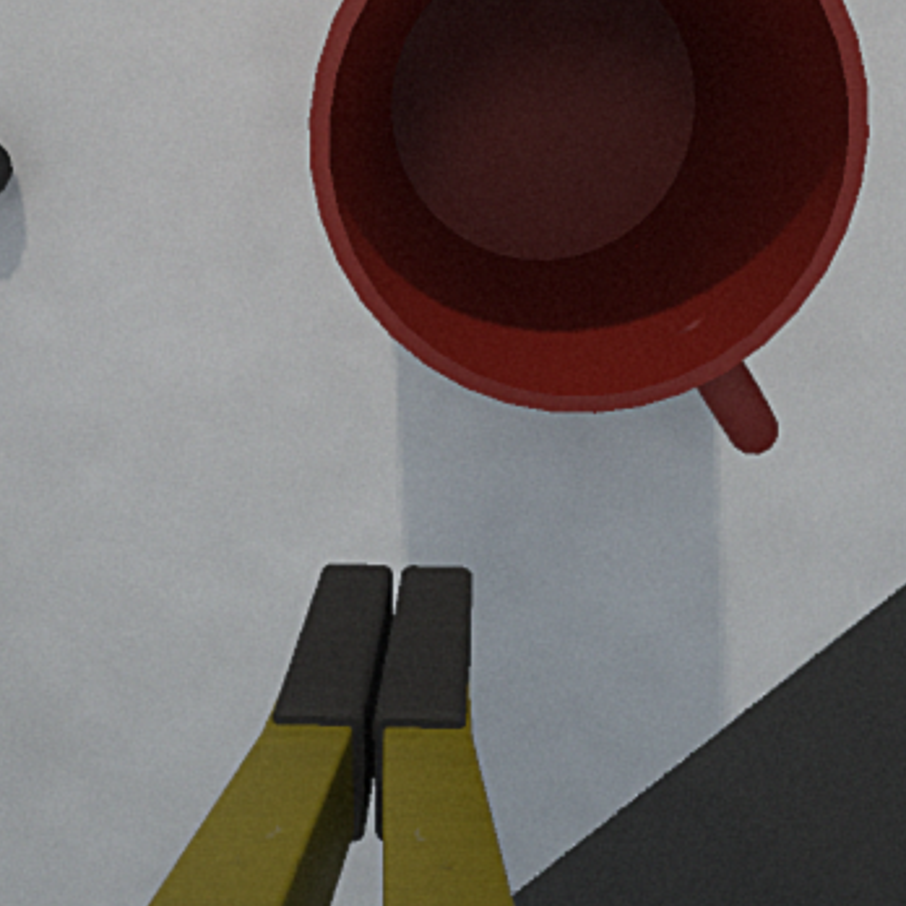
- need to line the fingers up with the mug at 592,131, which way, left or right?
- right
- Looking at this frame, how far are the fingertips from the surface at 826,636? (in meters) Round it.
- 0.23m
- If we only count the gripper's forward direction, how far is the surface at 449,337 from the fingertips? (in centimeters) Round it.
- 6cm
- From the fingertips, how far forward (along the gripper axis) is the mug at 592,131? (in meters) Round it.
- 0.16m
